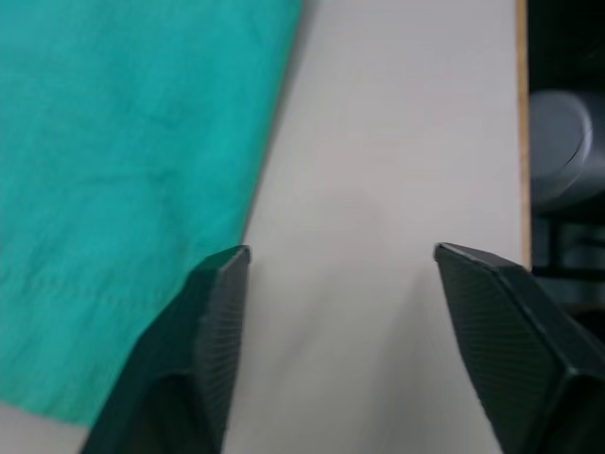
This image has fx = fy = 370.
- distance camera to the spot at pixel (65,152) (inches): 4
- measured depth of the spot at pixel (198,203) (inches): 4
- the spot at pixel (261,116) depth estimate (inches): 5
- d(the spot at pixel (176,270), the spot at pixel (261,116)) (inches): 2
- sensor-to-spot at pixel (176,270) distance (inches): 4
